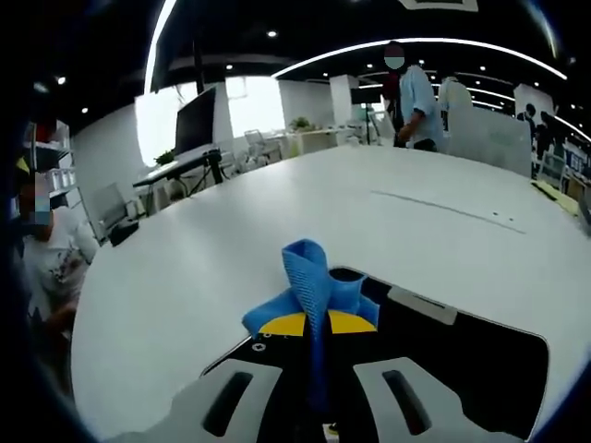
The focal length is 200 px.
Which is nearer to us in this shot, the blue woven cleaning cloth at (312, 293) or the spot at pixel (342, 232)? I'd say the blue woven cleaning cloth at (312, 293).
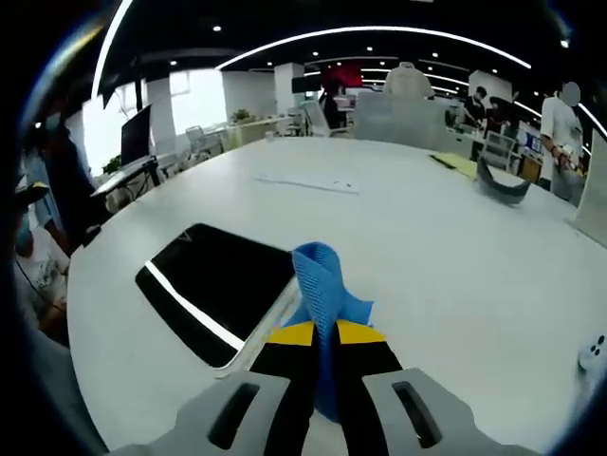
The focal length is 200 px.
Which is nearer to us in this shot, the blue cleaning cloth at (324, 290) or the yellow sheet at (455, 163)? I'd say the blue cleaning cloth.
